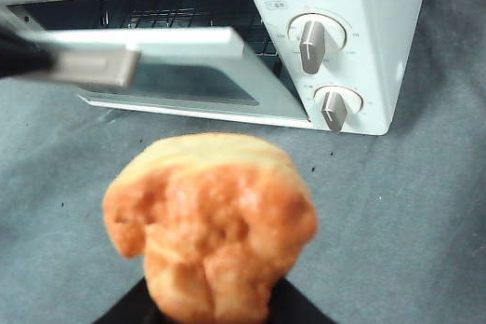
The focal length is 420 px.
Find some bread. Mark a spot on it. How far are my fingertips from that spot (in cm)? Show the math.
Where the fingertips would meet: at (214, 265), depth ≈ 12.3 cm
Bread: at (216, 209), depth ≈ 8.0 cm
Ahead = object depth - fingertip depth = 8.0 - 12.3 = -4.3 cm
Right of the fingertips ≈ 0.0 cm
Down from the fingertips ≈ -2.1 cm
Straight-line distance = sqrt(ahead^2 + right^2 + down^2) = sqrt((-4.3)^2 + 0.0^2 + (-2.1)^2) = 4.8 cm
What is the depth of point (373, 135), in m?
0.384
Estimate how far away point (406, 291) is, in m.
0.318
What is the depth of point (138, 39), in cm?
30.0
